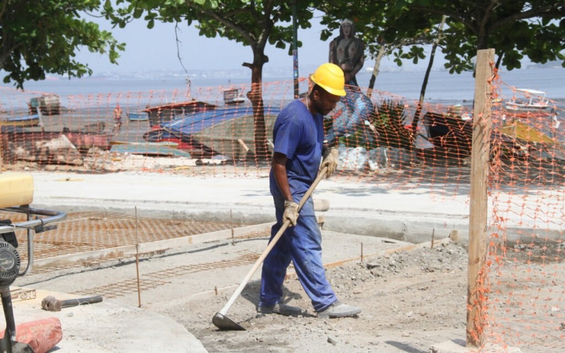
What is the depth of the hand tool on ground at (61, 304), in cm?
959.5
